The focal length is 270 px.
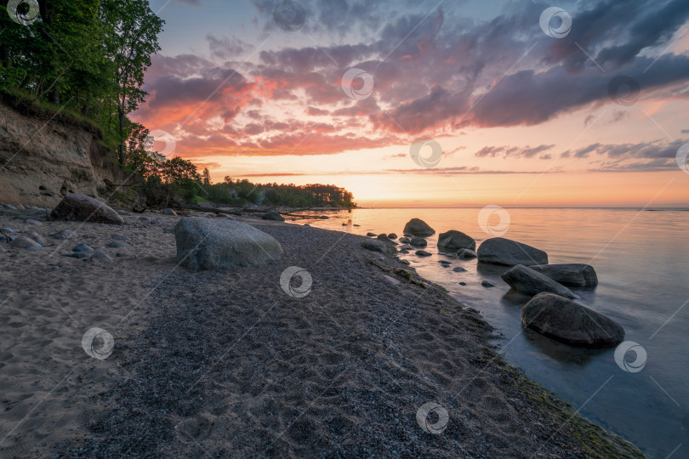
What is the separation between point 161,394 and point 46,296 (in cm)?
421

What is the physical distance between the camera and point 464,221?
40.6 metres

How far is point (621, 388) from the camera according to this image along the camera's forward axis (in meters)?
4.41

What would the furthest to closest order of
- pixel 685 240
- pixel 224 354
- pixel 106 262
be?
pixel 685 240
pixel 106 262
pixel 224 354

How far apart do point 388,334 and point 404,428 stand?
2.14m

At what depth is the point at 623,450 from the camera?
3.23 m

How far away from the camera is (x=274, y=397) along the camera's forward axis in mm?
3258

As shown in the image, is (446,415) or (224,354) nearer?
(446,415)

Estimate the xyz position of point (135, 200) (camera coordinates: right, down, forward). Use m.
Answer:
(-19.12, -2.69, 24.83)

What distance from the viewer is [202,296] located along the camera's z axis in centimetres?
632

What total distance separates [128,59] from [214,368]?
30.8m

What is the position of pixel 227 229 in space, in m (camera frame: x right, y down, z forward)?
(-3.92, 0.01, 9.09)

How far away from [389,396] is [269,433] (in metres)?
1.42

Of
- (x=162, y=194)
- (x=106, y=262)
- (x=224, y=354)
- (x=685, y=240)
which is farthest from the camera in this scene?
(x=162, y=194)

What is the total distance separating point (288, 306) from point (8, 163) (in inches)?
688

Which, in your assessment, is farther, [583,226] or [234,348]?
[583,226]

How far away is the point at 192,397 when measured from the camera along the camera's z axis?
324 centimetres

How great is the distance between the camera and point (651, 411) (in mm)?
3939

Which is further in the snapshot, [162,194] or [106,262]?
[162,194]

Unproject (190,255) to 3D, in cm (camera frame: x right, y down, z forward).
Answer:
(-459, 78, 811)

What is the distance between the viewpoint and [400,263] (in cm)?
1239

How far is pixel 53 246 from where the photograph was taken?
8227 mm

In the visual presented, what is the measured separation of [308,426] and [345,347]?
1622 mm
